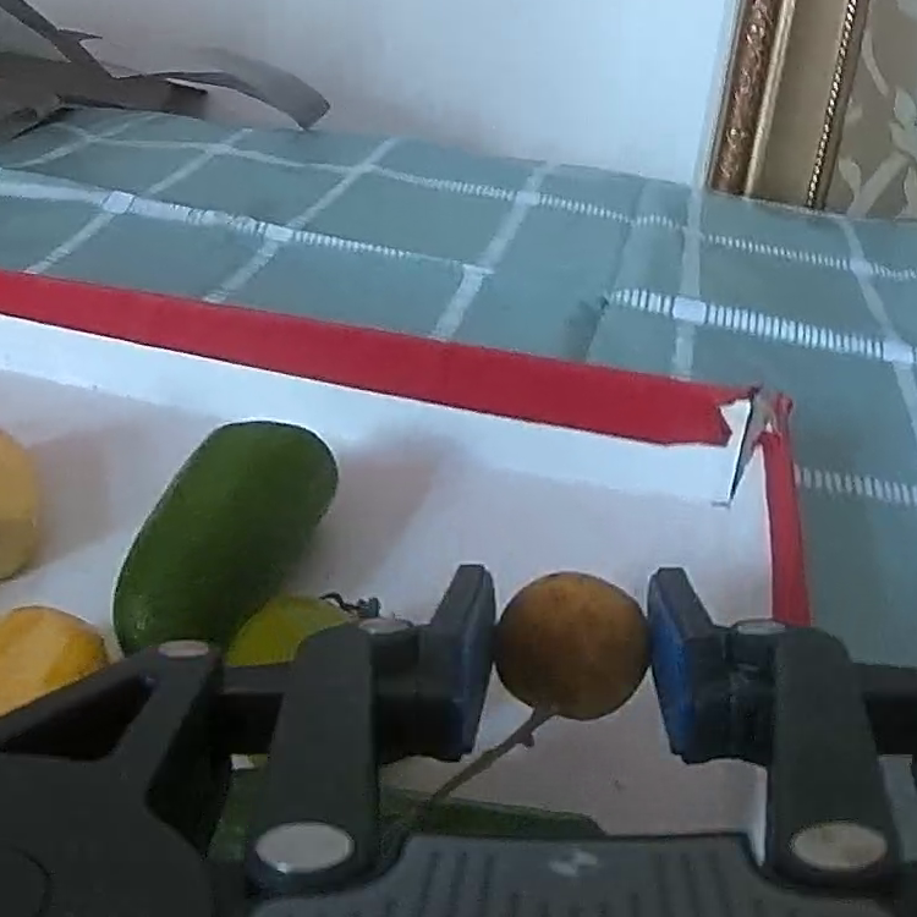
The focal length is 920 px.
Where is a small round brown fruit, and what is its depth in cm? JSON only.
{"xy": [569, 646], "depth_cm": 12.3}
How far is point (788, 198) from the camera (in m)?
0.592
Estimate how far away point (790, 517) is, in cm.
20.0
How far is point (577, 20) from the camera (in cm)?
64.6
